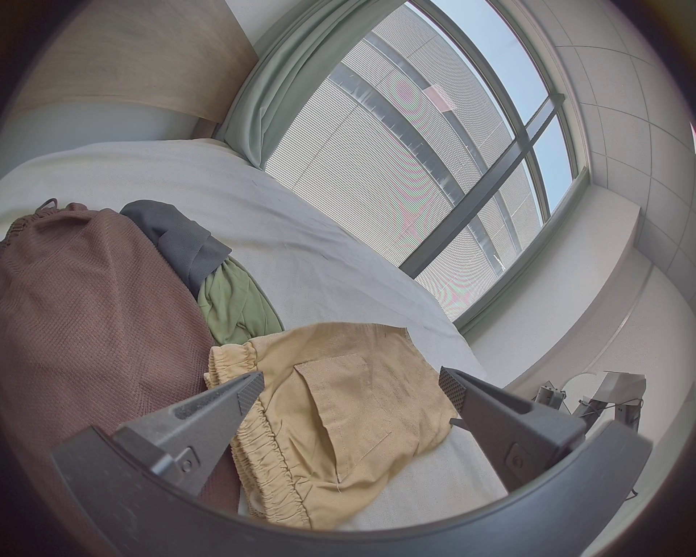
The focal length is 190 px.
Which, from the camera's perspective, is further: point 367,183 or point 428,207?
point 428,207

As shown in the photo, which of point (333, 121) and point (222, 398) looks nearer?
point (222, 398)

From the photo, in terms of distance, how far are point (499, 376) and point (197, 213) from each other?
243.4 cm

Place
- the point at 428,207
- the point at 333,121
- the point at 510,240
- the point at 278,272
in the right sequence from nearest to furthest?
the point at 278,272 < the point at 333,121 < the point at 428,207 < the point at 510,240

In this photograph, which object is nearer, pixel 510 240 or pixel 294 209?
pixel 294 209

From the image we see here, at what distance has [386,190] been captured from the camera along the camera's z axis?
1169 mm

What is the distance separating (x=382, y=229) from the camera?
134.1cm

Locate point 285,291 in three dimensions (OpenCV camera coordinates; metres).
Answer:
(-0.106, 0.020, 0.311)

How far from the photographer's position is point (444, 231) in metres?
1.362

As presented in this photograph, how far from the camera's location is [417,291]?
1.229 meters

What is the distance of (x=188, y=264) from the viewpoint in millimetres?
151

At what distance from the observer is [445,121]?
0.951m

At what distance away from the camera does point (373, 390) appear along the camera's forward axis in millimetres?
257

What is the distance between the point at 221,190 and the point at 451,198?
151.9 centimetres

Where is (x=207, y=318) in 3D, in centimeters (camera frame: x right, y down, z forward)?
(-13.8, 3.8, 15.7)

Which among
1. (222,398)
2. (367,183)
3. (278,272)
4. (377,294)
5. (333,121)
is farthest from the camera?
(367,183)

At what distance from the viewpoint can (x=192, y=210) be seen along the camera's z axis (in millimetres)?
263

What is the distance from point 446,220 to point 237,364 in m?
1.622

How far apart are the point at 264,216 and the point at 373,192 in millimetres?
898

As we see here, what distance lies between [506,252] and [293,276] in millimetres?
2160

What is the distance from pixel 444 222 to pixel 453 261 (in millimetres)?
362

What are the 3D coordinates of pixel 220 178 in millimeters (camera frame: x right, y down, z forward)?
(-361, -286, 429)

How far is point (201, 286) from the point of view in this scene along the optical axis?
164 millimetres
